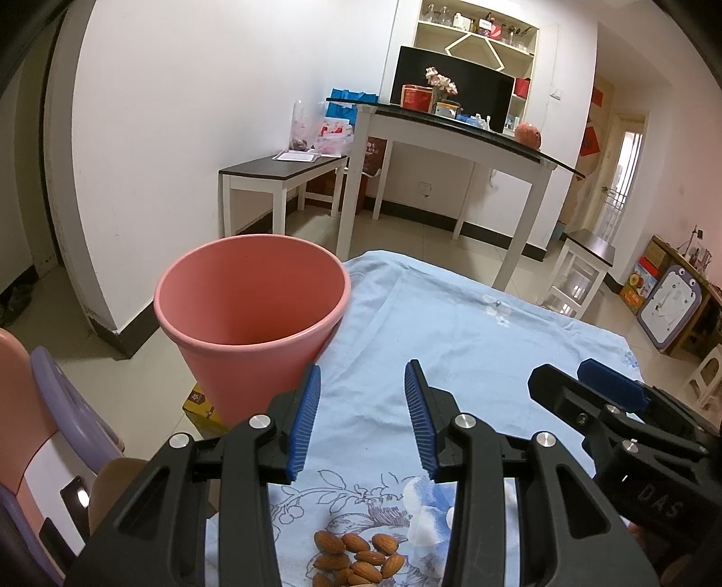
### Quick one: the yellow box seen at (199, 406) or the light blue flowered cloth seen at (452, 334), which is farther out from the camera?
The yellow box.

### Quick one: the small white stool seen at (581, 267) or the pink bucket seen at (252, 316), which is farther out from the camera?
The small white stool.

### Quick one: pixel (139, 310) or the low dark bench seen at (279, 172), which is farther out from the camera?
The low dark bench seen at (279, 172).

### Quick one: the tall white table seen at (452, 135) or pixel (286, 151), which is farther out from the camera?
Pixel (286, 151).

